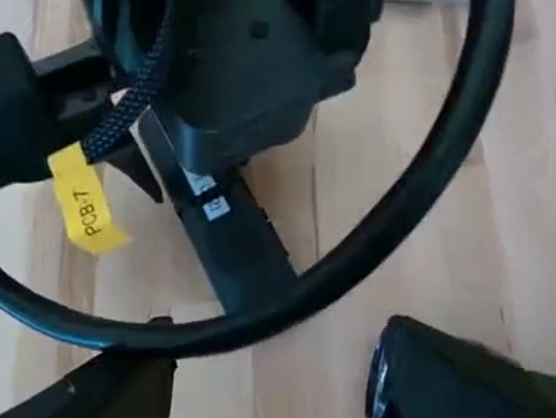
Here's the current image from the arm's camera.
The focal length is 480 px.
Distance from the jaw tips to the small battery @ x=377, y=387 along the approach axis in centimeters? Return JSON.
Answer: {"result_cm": 8.6}
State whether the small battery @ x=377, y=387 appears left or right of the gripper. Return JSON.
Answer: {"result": "right"}
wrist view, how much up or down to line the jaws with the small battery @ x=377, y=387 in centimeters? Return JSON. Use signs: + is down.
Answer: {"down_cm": 7.5}
